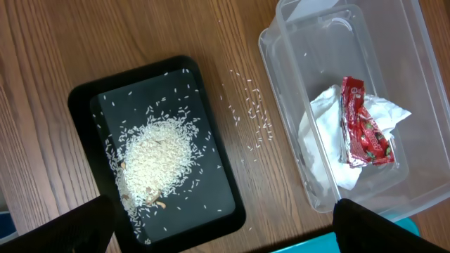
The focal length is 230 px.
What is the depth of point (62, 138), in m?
0.35
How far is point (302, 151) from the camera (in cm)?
37.0
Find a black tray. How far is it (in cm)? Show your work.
Pixel: (195, 224)
Edge pixels: (95, 179), (220, 138)
Apparent size = √((220 − 95)² + (179 − 138)²) = 132 px
Actual size ≈ 19.2 cm
Depth = focal length × actual size ÷ apparent size = 230 × 19.2 ÷ 132 = 33.5 cm
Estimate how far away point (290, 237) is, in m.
0.39
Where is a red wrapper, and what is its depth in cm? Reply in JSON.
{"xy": [366, 147], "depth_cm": 33.4}
